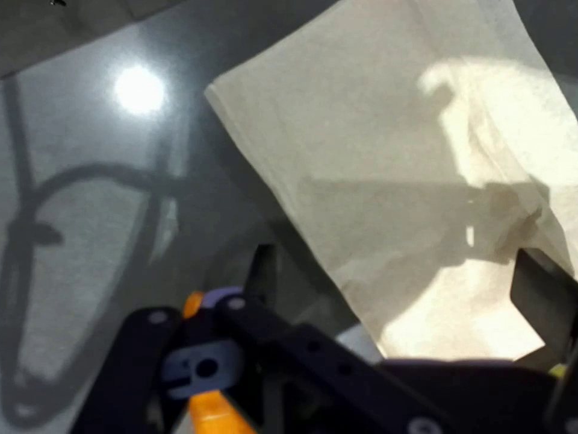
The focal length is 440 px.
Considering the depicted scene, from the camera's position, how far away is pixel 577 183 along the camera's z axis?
0.185 m

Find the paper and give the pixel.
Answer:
(346, 138)

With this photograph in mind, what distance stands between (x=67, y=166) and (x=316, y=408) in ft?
0.499

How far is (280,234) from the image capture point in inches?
7.54

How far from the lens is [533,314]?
0.466ft

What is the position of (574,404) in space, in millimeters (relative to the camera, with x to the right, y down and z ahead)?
(48, 31, 71)

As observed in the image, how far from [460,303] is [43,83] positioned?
0.639 feet

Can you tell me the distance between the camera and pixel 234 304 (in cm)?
11.4

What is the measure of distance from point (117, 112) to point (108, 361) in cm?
12.1

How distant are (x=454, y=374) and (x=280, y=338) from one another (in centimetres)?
3.7

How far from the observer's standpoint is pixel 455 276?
188 mm

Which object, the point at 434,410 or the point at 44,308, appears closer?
the point at 434,410

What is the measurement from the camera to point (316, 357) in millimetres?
87

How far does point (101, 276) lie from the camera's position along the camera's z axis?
19.2cm

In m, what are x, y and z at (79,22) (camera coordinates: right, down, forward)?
(-0.083, -0.077, 0.181)

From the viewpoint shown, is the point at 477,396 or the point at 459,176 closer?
the point at 477,396

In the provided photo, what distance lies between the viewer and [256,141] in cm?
18.6
